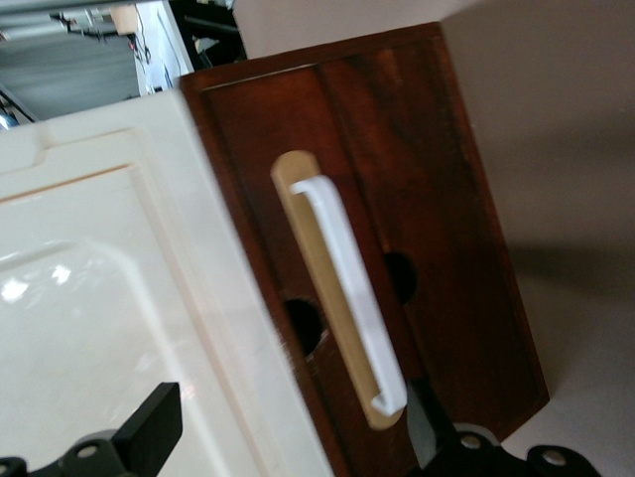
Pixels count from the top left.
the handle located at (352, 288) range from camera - 0.237 m.
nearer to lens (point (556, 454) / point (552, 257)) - Point (556, 454).
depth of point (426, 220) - 0.292 m.
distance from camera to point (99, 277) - 0.213 m.
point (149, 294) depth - 0.223 m.
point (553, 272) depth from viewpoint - 0.295 m.
